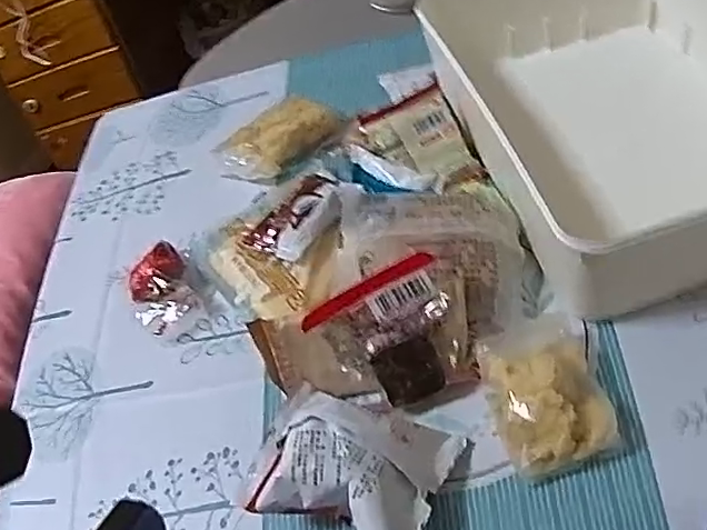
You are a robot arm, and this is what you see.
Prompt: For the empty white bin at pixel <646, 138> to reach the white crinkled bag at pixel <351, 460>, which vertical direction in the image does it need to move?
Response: down

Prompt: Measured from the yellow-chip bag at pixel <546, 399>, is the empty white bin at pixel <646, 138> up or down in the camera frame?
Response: up

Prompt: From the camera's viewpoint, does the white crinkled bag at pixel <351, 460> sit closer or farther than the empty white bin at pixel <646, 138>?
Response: closer

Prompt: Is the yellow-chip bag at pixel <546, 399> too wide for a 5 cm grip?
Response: yes

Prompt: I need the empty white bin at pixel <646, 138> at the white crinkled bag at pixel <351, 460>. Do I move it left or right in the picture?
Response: left

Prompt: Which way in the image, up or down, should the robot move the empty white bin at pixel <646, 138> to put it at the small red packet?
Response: down

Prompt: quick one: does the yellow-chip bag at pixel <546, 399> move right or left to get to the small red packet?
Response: left

